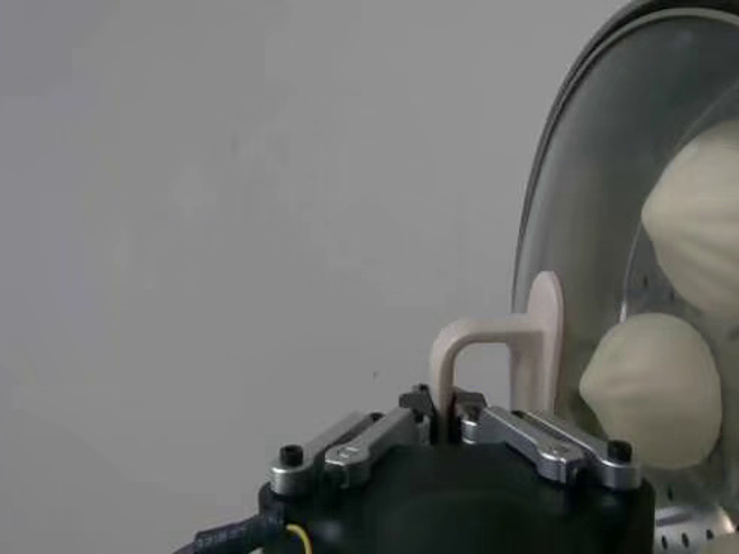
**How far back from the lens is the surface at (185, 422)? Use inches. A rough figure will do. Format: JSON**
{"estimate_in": 20}

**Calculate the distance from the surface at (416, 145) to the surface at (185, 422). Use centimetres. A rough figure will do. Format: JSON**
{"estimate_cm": 36}

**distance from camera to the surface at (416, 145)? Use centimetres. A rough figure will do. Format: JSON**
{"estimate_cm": 47}

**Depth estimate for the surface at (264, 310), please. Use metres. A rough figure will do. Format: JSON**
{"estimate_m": 0.49}

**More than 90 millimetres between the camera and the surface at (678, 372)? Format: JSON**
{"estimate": true}

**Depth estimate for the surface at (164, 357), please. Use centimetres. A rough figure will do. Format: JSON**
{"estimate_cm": 51}

